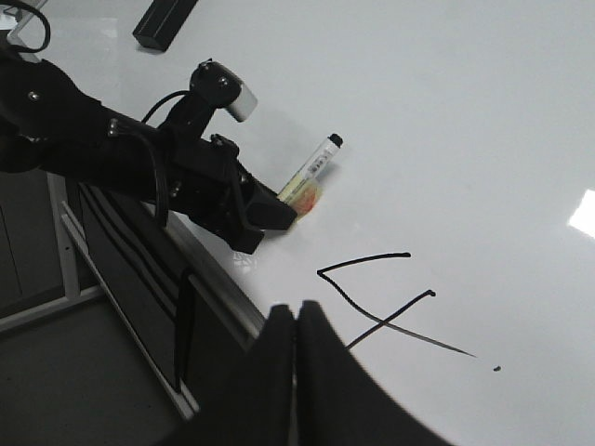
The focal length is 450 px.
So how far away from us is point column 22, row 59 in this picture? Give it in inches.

approx. 10.8 inches

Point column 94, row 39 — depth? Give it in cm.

approx. 70.2 centimetres

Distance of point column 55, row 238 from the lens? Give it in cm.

approx. 120.4 centimetres

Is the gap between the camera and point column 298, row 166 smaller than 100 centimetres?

yes

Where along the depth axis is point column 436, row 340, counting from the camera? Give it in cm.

approx. 34.8 centimetres

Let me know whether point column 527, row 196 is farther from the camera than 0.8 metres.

no

